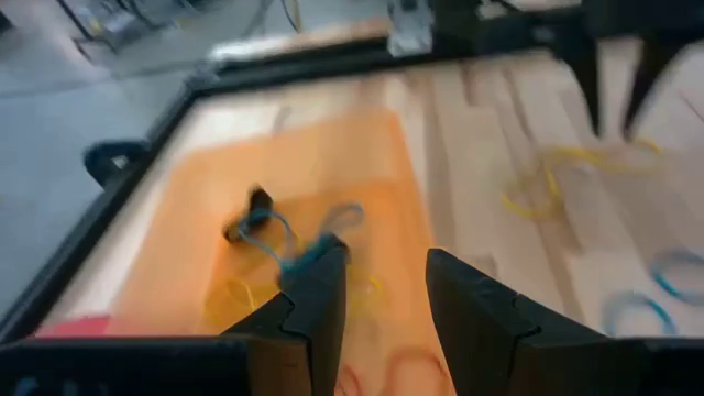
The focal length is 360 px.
Would a 5.2 inches advance of the TCP along its approach vector fall short of the orange bin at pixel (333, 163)? Return a boolean.
Answer: True
gripper to the orange bin: go left or go right?
Answer: Left
